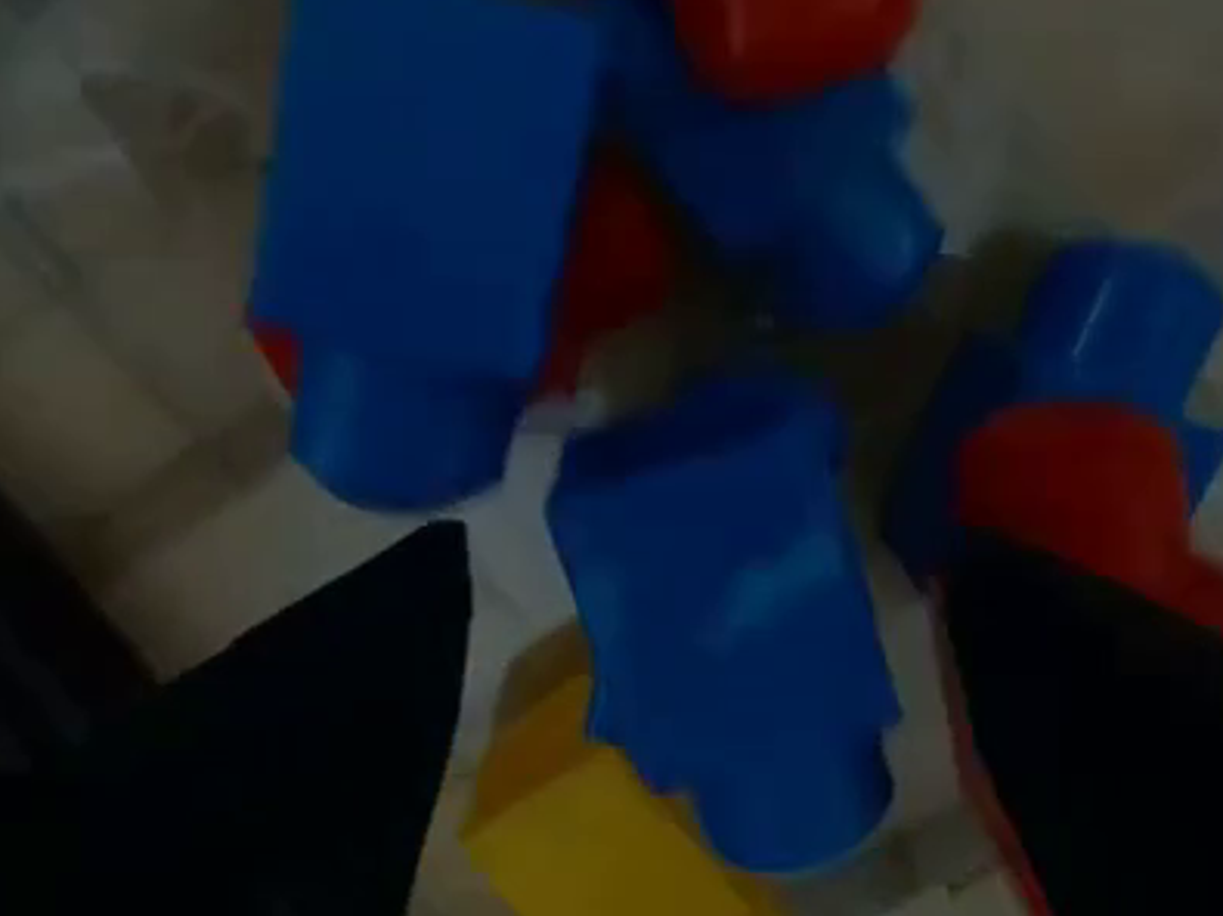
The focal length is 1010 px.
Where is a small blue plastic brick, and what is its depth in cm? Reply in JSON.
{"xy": [744, 704], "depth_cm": 11.5}
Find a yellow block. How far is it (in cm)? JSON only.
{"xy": [586, 849], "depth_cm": 15.9}
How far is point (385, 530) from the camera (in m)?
0.182
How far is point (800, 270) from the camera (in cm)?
13.8
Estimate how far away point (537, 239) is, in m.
0.104
